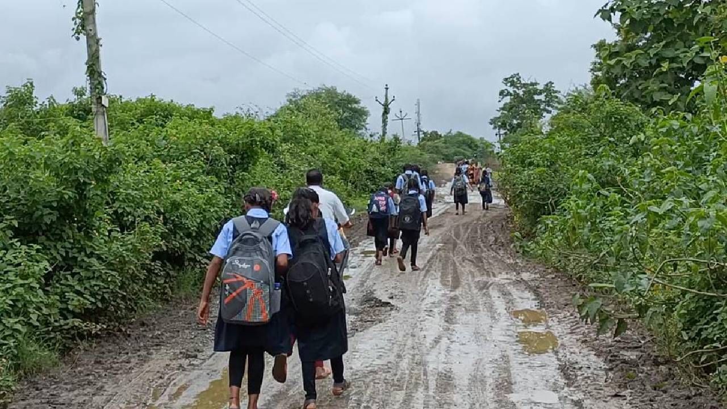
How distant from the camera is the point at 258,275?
209 inches

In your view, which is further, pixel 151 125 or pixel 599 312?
pixel 151 125

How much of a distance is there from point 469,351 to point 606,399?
1813 millimetres

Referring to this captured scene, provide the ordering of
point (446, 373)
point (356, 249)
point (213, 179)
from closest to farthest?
point (446, 373)
point (213, 179)
point (356, 249)

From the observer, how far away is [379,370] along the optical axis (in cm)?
701

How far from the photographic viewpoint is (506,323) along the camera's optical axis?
29.3 ft

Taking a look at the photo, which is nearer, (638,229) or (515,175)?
(638,229)

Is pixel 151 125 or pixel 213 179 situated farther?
pixel 151 125

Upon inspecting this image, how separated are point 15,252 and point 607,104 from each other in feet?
29.5

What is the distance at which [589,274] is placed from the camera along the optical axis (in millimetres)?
9727

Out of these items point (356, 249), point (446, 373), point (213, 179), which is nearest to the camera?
point (446, 373)

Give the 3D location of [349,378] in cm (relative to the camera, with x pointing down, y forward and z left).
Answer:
(155, 678, 13)

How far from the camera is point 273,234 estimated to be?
5.66 meters

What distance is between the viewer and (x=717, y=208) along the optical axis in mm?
4637

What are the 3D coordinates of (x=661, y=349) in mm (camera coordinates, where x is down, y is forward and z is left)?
(1300, 6836, -2684)

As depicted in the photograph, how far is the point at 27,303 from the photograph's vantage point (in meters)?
6.74

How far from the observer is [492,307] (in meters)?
9.86

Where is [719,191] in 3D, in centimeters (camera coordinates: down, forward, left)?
(-9, 518, -242)

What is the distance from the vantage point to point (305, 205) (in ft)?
19.6

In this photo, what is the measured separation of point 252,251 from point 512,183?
12.3 meters

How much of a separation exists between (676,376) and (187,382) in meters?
4.22

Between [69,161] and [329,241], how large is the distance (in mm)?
3002

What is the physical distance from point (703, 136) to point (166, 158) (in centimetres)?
882
